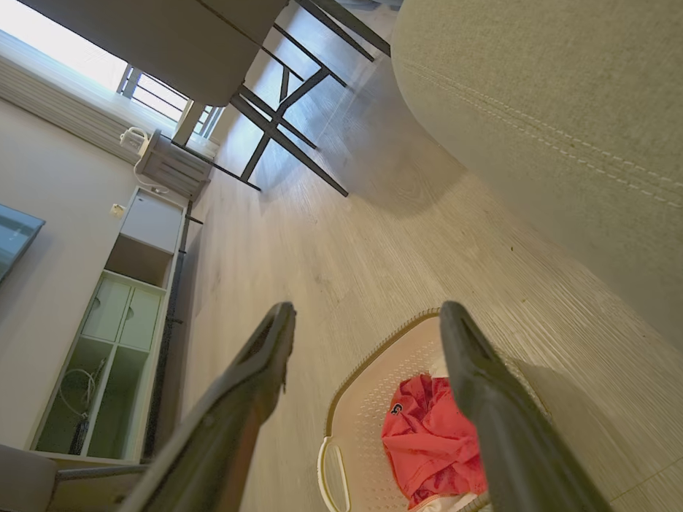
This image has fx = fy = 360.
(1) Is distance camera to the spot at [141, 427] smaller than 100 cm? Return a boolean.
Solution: False
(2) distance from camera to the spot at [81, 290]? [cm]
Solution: 211.2 cm.
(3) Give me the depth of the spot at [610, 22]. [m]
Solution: 0.175 m.
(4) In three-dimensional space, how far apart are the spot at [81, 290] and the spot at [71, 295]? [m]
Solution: 0.061 m.
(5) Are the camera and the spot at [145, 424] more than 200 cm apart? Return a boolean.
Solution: False
